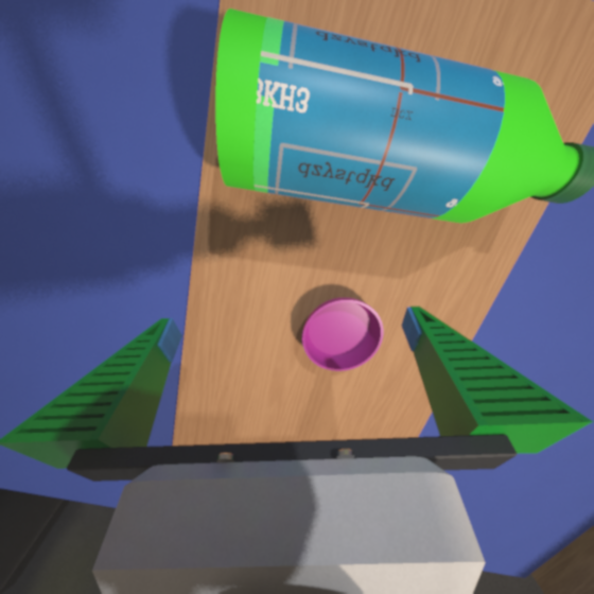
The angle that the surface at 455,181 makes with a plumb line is 62 degrees.
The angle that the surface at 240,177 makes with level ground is 60 degrees.
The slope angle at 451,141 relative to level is 6 degrees.
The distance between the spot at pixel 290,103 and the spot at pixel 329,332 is 15.5 cm.
